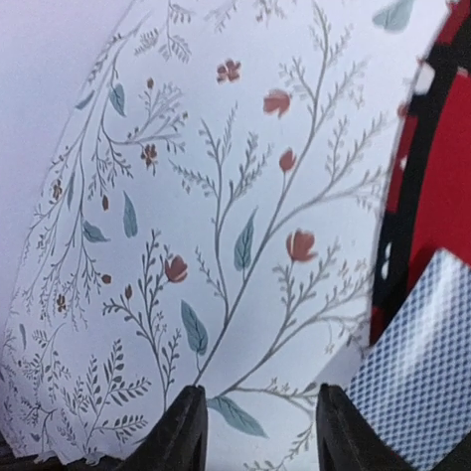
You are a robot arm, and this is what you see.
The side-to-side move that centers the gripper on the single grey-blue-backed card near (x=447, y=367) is 7.7cm to the right.
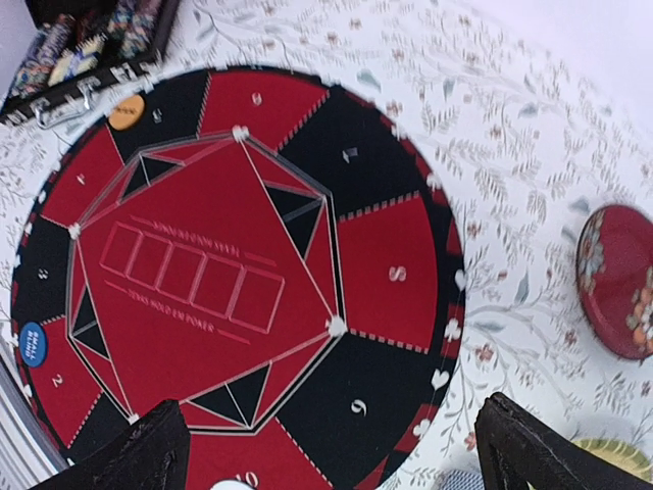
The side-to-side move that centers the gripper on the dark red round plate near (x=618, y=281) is 28.5cm to the right.
